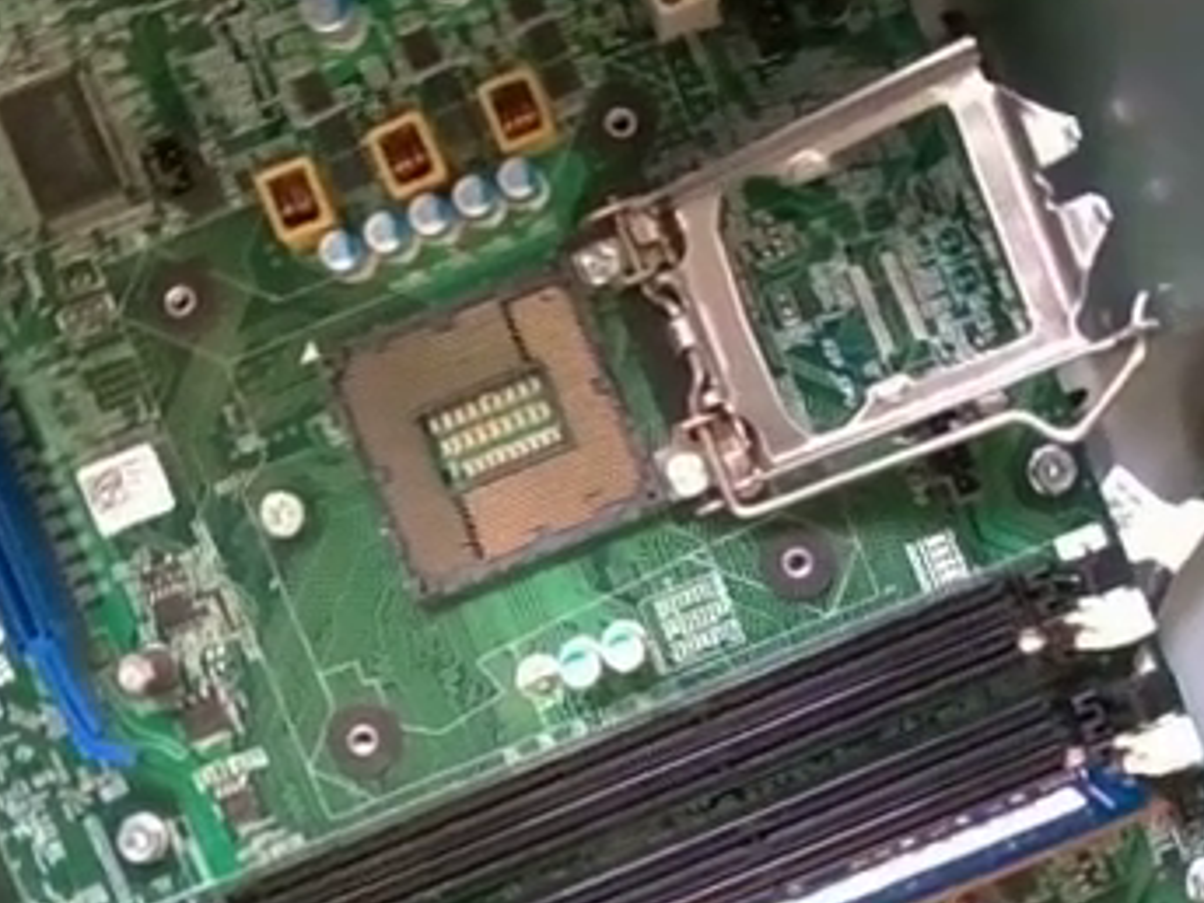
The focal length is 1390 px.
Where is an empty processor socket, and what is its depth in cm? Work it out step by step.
Location: (505, 425)
Endpoints: (445, 317), (543, 553)
Size in the image = √((543 - 445)² + (553 - 317)²) = 256 px
Actual size ≈ 4.0 cm
Depth = focal length × actual size / size in the image = 1390 × 4.0 / 256 = 21.7 cm
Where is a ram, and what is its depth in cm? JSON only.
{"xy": [957, 852], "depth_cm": 19.5}
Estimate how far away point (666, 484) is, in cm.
21.9
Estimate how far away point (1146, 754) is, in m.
0.206
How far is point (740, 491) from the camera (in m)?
0.214
